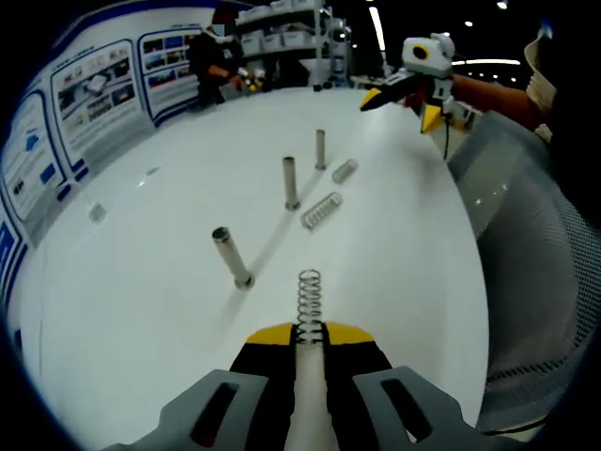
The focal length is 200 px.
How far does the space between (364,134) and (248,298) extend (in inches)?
15.70

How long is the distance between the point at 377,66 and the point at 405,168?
18.922ft

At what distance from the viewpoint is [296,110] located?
23.51 inches

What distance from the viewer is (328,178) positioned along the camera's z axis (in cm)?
25.8

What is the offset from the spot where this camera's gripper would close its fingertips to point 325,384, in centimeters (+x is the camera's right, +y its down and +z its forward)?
(1.1, 4.0, -1.8)

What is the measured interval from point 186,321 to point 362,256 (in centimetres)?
16.0

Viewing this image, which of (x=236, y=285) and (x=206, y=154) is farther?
(x=206, y=154)

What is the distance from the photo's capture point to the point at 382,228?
0.623ft

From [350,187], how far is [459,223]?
14.8 cm

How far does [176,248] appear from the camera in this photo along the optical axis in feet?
0.604

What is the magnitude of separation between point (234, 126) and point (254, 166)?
0.323 m

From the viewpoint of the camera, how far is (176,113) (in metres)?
1.647

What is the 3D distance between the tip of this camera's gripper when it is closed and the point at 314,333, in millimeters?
9

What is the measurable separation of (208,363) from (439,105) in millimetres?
369

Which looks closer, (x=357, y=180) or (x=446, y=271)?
(x=446, y=271)

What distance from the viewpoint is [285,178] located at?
192 mm

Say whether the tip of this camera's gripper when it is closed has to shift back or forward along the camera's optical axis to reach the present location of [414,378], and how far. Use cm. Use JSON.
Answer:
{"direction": "back", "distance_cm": 7.1}

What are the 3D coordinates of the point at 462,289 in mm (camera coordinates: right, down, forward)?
(144, 54, 131)

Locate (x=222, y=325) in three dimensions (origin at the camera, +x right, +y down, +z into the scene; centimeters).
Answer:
(-6.1, 7.2, 12.9)

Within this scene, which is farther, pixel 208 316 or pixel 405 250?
pixel 405 250

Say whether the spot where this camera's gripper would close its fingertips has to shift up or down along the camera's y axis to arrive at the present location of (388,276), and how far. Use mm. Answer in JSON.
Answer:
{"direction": "up", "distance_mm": 20}

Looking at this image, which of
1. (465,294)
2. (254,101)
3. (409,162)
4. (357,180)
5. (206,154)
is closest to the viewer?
(465,294)

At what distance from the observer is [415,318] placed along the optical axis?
0.405ft

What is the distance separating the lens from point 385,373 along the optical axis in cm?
5.0

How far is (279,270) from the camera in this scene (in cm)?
16.3

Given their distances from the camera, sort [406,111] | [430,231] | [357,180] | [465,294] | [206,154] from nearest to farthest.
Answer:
1. [465,294]
2. [430,231]
3. [357,180]
4. [206,154]
5. [406,111]

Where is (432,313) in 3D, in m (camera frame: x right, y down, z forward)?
(0.102, 0.066, 0.123)
